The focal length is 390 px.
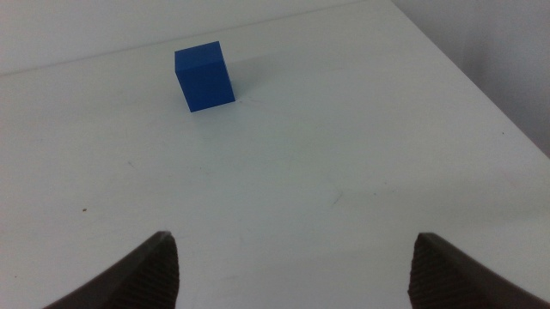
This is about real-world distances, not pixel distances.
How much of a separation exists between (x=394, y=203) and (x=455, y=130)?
0.101 metres

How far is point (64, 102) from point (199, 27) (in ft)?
0.732

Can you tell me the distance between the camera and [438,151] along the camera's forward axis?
0.315m

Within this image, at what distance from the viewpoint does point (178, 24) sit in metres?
0.593

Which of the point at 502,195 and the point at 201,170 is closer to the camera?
the point at 502,195

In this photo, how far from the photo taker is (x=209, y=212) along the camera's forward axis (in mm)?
308

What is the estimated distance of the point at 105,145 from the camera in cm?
41.0

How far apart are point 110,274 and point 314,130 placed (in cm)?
29.6

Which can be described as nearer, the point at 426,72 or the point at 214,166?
the point at 214,166

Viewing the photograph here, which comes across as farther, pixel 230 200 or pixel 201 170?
pixel 201 170

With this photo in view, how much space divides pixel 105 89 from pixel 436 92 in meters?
0.405

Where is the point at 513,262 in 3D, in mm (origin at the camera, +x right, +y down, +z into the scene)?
(145, 63, 231)

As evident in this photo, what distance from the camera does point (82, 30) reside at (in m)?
0.584

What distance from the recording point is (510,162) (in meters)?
0.292

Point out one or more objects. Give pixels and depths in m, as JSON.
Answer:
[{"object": "blue cube", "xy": [204, 76], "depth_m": 0.410}]

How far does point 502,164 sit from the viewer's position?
11.52 inches

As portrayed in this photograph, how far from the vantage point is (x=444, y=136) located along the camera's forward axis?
12.96 inches

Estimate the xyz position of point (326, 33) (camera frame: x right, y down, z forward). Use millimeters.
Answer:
(78, -168, 533)
